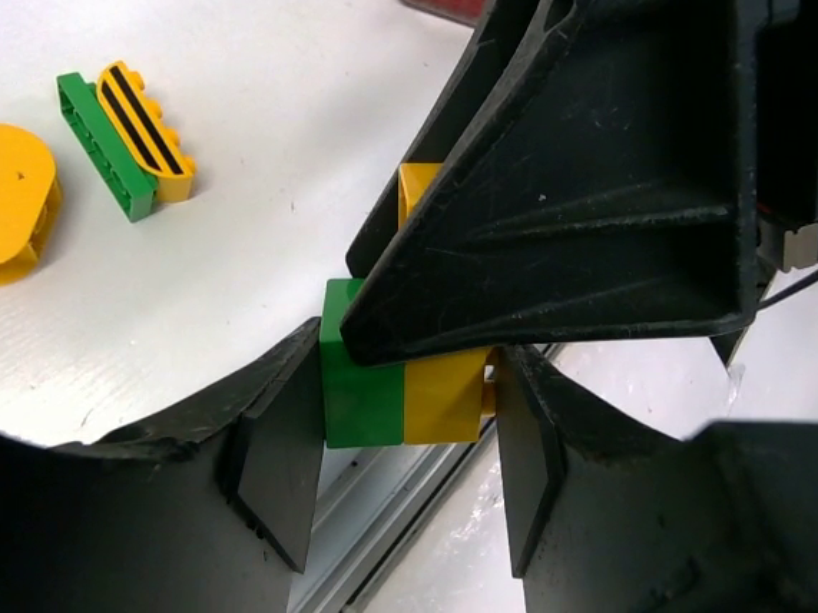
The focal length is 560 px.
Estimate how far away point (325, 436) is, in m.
0.136
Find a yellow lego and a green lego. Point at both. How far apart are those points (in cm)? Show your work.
Yellow lego: at (135, 115), depth ≈ 25.6 cm
Green lego: at (131, 184), depth ≈ 24.8 cm
Offset across the image ≈ 3.3 cm
Depth offset = 25.6 − 24.8 = 0.8 cm
Straight-line distance = √(offset across the image² + depth offset²) = √(3.3² + 0.8²) = 3.4 cm
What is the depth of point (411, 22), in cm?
38.7
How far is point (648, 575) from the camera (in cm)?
4.9
